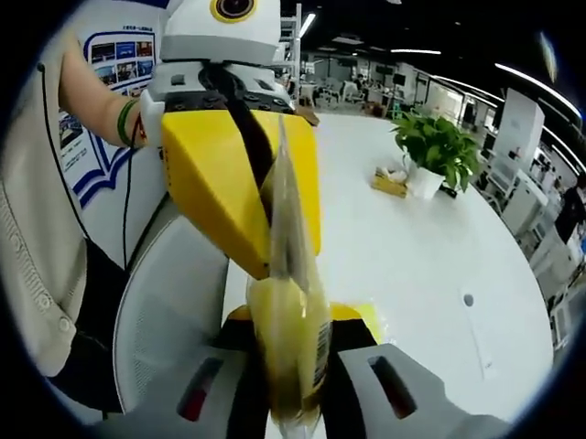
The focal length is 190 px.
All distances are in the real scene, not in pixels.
The spot at x=391, y=98 lies at a distance from the spot at x=298, y=67 of about 4387 mm.
The z-distance from the camera to the potted plant located at x=432, y=155 is 445 mm.
The distance from the camera to the spot at x=387, y=268 is 424 mm.
A straight line from the spot at x=174, y=78 to the potted plant located at x=432, y=155 would be 615 mm long.
The scene depth at the spot at x=298, y=67 is 1610 mm.
The spot at x=391, y=98 appears at a camera distance of 4391 mm.
Of the spot at x=174, y=78 and the spot at x=363, y=311, the one farther from the camera is the spot at x=363, y=311.
